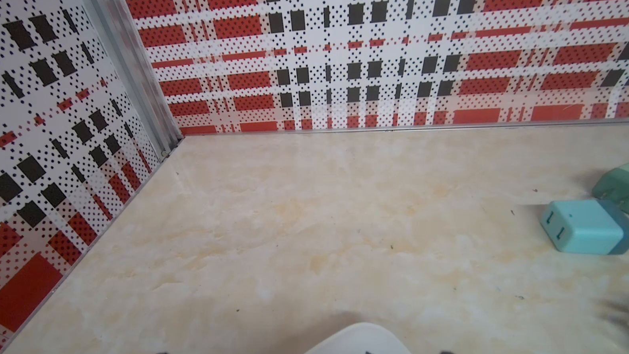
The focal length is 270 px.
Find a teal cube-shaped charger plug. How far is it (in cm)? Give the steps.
Location: (585, 225)
Opposite edges: (588, 253), (591, 199)
Apparent size = √((591 − 588)² + (253 − 199)²) = 54 px
Real size ≈ 4.4 cm
Distance from the camera = focal length × real size ÷ apparent size = 270 × 4.4 ÷ 54 = 22.0 cm
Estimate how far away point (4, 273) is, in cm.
27.1
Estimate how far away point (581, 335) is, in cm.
18.3
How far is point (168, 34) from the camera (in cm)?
39.4
